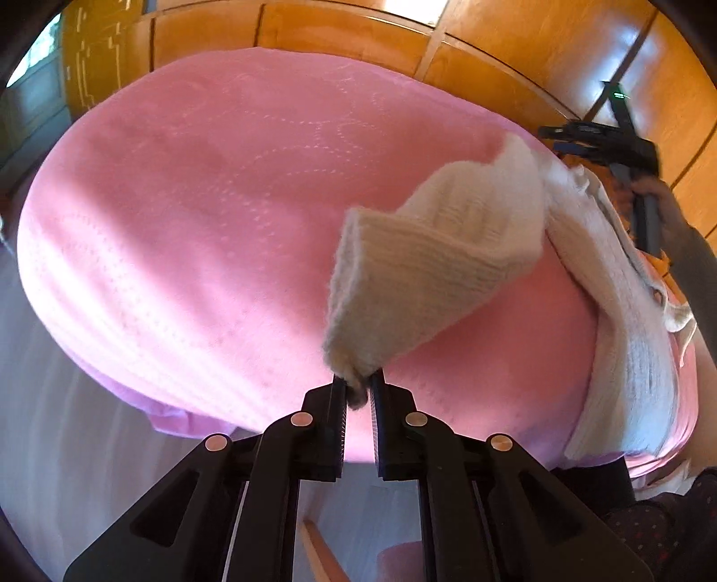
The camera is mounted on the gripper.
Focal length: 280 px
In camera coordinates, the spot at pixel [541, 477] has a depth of 1.9in.
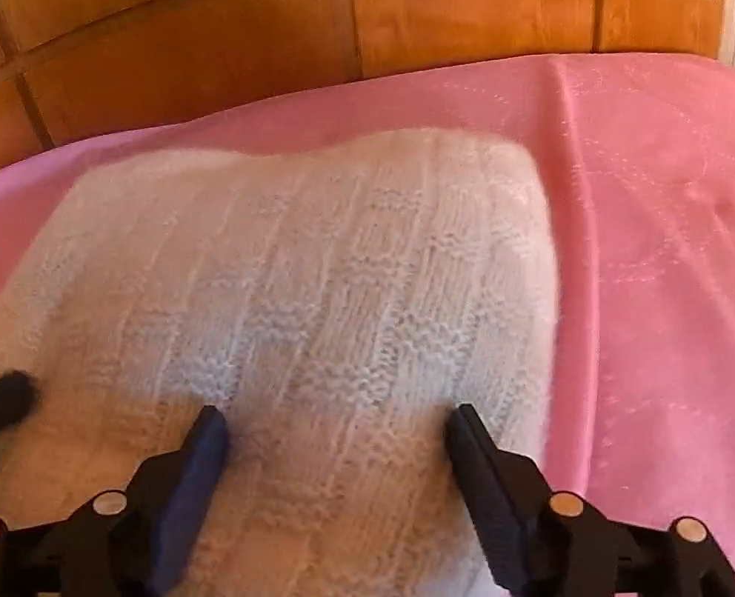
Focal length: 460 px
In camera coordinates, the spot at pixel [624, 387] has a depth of 6.5in.
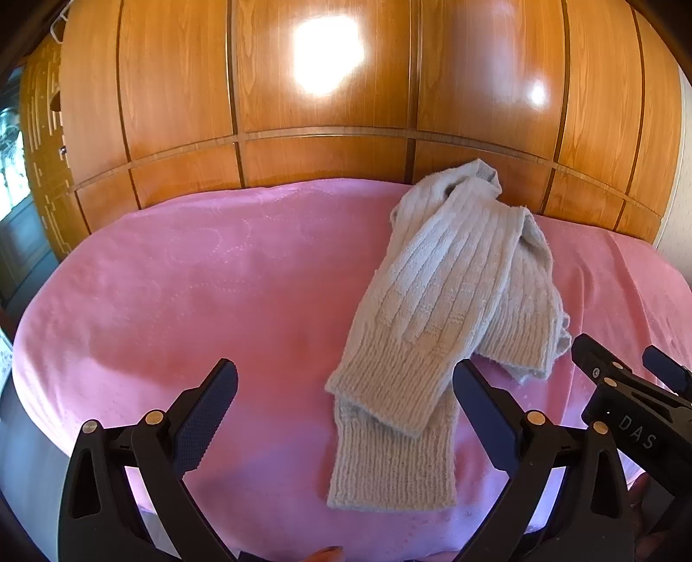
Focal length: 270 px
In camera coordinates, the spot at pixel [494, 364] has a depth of 7.7in.
